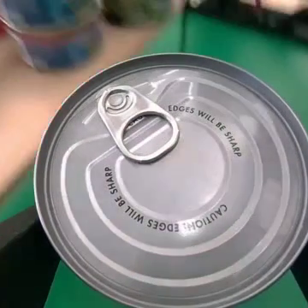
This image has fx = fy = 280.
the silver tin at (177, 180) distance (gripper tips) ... 33 mm
